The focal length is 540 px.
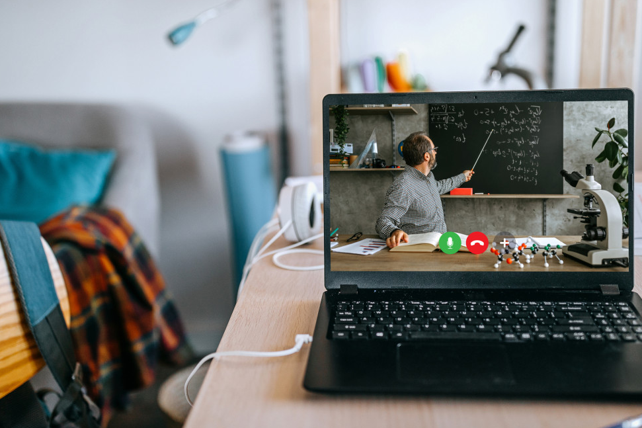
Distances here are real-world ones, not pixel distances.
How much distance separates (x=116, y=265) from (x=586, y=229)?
1.14 m

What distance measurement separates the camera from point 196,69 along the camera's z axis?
190cm

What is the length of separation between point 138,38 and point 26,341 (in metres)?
1.45

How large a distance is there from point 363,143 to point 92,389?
980 millimetres

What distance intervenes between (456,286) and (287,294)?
0.74 ft

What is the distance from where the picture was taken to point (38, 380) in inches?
50.2

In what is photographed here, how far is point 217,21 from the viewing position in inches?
72.8

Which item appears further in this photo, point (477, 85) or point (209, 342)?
point (209, 342)

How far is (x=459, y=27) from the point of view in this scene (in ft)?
5.57

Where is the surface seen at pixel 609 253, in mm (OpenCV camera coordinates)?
(361, 50, 658)

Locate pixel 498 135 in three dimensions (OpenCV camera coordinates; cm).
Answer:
(23, -10, 69)

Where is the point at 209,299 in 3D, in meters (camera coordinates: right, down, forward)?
(-0.43, 0.34, 2.11)

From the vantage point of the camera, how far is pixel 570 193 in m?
0.67

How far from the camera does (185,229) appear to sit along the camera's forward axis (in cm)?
205

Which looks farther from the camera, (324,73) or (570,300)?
(324,73)

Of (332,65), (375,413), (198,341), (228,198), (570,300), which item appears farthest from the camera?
(198,341)

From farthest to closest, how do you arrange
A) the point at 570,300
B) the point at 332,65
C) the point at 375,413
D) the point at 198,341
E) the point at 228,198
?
the point at 198,341 > the point at 228,198 > the point at 332,65 > the point at 570,300 > the point at 375,413

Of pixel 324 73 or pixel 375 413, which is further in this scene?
pixel 324 73

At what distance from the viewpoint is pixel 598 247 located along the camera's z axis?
2.15 ft

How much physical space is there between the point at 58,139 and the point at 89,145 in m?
0.11

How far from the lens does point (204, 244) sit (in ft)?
6.76

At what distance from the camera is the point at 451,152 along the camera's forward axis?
677 mm

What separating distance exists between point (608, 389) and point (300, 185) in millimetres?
607
